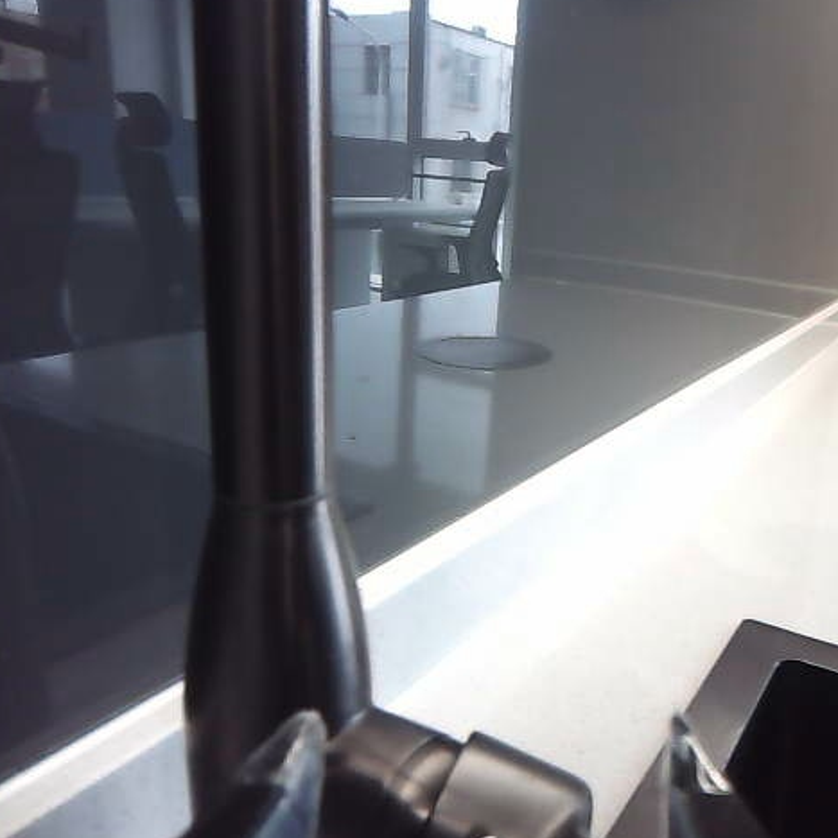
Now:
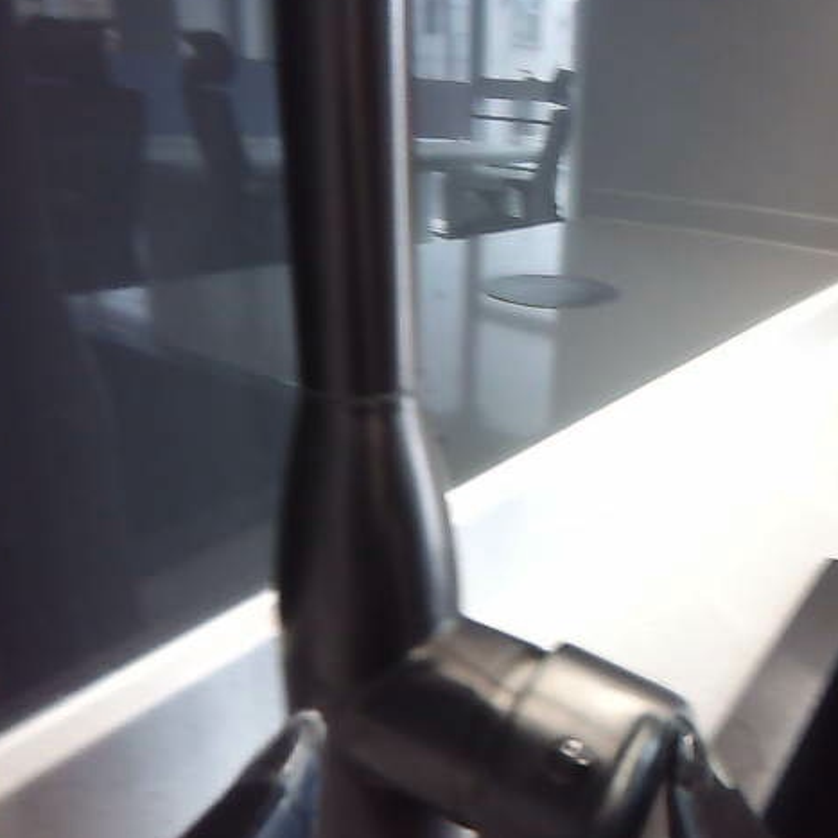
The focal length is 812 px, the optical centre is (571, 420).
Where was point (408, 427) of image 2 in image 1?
[321, 530]
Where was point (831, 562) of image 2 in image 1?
[745, 622]
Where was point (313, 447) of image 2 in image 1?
[226, 553]
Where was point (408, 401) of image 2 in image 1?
[321, 504]
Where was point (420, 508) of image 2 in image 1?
[332, 608]
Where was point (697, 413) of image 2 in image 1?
[622, 477]
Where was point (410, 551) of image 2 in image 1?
[323, 649]
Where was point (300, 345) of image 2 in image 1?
[214, 455]
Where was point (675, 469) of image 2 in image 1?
[602, 532]
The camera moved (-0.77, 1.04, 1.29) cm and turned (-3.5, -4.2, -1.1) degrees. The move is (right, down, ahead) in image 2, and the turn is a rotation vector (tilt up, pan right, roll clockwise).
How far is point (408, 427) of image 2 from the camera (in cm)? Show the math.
In image 1: (321, 530)
Lens distortion: small
Without the rotation = (321, 530) rotated by (3.5, 4.2, 1.1) degrees = (385, 474)
Shift in y = 474 - 427 = 47 px
Pixels from centre = 474 - 420 = 54 px
Depth = (focal length * move down - pixels from centre * move ahead) / shift = (812 * 1.04 - 54 * 1.29) / 47 = (844.48 - 69.66) / 47 = 774.82 / 47 = 16.5 cm
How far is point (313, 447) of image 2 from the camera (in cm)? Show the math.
In image 1: (226, 553)
Lens distortion: small
Without the rotation = (226, 553) rotated by (3.5, 4.2, 1.1) degrees = (295, 494)
Shift in y = 494 - 447 = 47 px
Pixels from centre = 494 - 420 = 74 px
Depth = (focal length * move down - pixels from centre * move ahead) / shift = (812 * 1.04 - 74 * 1.29) / 47 = (844.48 - 95.46) / 47 = 749.02 / 47 = 15.9 cm
